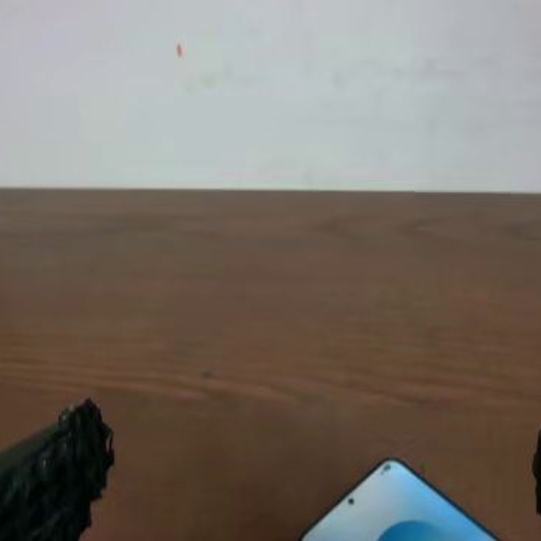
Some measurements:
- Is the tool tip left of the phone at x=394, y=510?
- yes
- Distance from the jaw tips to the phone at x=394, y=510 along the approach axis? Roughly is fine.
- Roughly 0.10 m.
